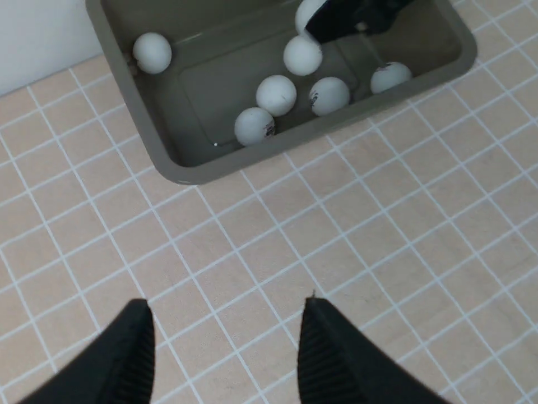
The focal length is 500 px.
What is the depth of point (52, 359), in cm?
43.6
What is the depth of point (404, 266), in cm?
46.6
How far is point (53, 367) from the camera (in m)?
0.434
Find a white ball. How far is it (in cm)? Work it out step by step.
Pixel: (153, 49)
Edges: (152, 32), (152, 73)
Size in the image = 73 - 32 = 41 px
True size: about 3.9 cm
Distance from the camera = focal length * true size / size in the image = 500 * 3.9 / 41 = 47.6 cm
